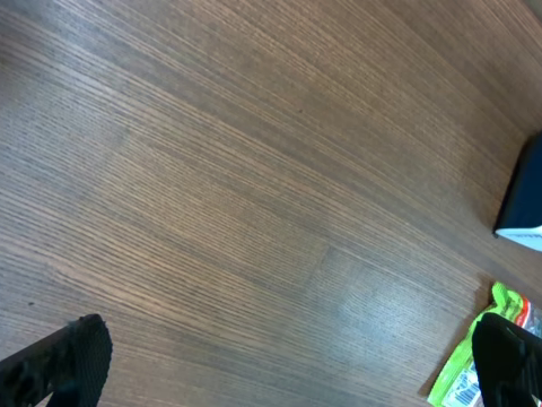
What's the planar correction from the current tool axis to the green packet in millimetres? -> 155 right and 217 down
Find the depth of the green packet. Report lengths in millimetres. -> 332
